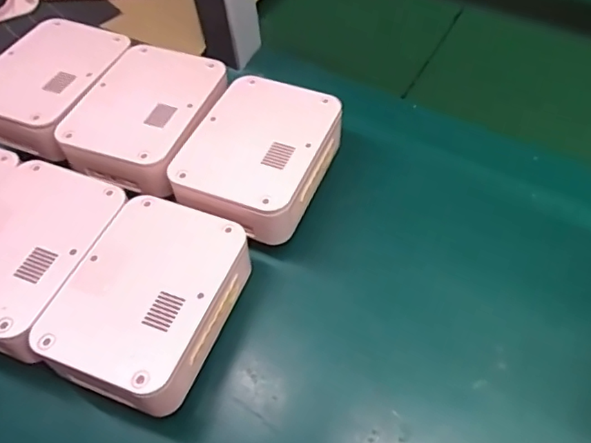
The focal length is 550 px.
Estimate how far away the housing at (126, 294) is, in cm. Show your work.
Opposite edges: (190, 207), (94, 391)
Actual span ≈ 14.4 cm
Span in pixels = √((190 − 94)² + (391 − 207)²) = 208 px
Distance = focal length × actual span / span in pixels = 550 × 14.4 / 208 = 38.1 cm
